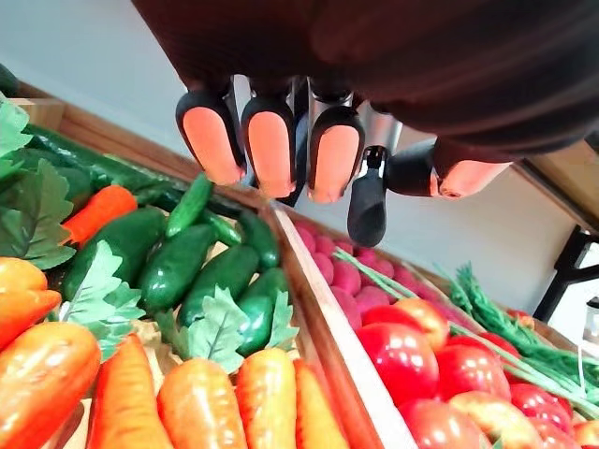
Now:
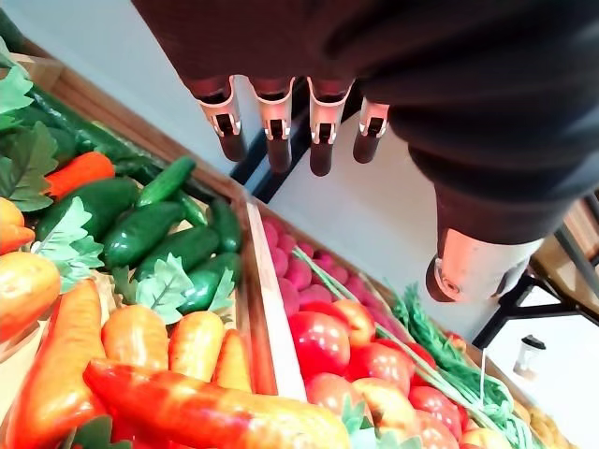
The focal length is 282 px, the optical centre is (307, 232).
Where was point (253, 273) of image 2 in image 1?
[303, 288]
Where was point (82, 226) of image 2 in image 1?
[114, 274]
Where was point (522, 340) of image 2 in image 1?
[588, 303]
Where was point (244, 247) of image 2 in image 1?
[285, 259]
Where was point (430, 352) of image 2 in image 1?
[506, 339]
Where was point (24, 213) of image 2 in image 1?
[46, 271]
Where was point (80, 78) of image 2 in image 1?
[83, 112]
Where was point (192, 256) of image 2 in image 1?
[237, 282]
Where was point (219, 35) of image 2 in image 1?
on the gripper
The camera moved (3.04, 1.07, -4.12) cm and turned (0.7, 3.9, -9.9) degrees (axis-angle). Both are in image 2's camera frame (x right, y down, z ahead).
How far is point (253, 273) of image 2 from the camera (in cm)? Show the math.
In image 1: (303, 288)
Lens distortion: small
Corrected for the turn = (303, 288) rotated by (-0.7, -3.9, 9.9) degrees = (274, 289)
Parallax in x = 274 - 253 = 21 px
Pixels from centre = 274 - 307 = -33 px
Depth = (focal length * move right - pixels from centre * move ahead) / parallax = (282 * 3.04 - (-33) * (-4.12)) / 21 = (857.28 - 135.96) / 21 = 721.32 / 21 = 34.3 cm
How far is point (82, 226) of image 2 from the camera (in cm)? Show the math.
In image 1: (114, 274)
Lens distortion: small
Corrected for the turn = (114, 274) rotated by (-0.7, -3.9, 9.9) degrees = (79, 242)
Parallax in y = 242 - 226 = 16 px
Pixels from centre = 242 - 232 = 10 px
Depth = (focal length * move down - pixels from centre * move ahead) / parallax = (282 * 1.07 - 10 * (-4.12)) / 16 = (301.74 - (-41.2)) / 16 = 342.94 / 16 = 21.4 cm
